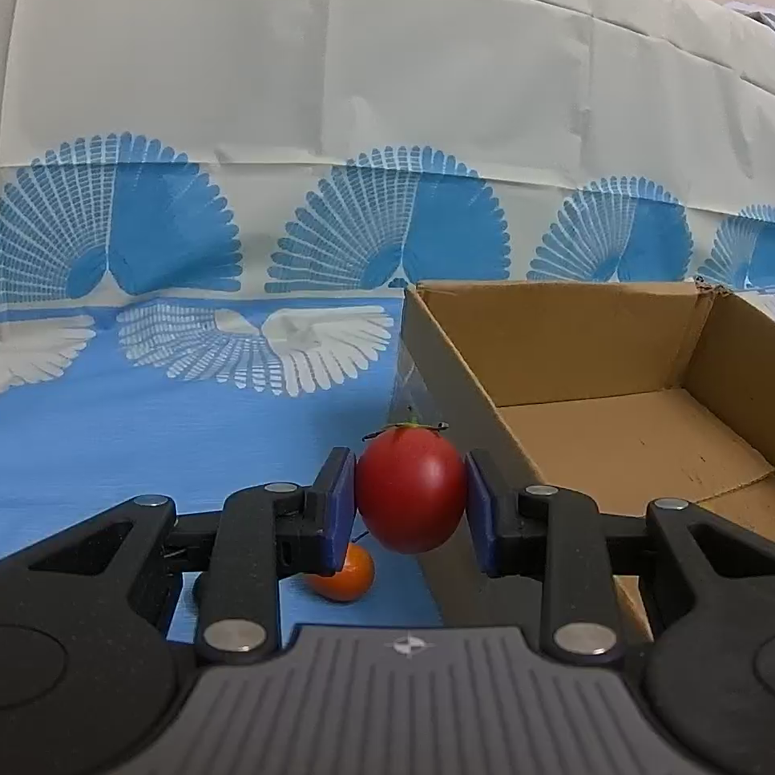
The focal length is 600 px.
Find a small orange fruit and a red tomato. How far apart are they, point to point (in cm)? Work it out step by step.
Small orange fruit: at (352, 591), depth ≈ 30.7 cm
Red tomato: at (410, 478), depth ≈ 13.8 cm
Difference across the image ≈ 11.8 cm
Depth difference = 30.7 − 13.8 = 16.9 cm
Distance = √(difference across the image² + depth difference²) = √(11.8² + 16.9²) = 20.6 cm
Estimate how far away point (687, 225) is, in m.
0.770
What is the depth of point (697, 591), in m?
0.066
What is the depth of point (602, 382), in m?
0.477
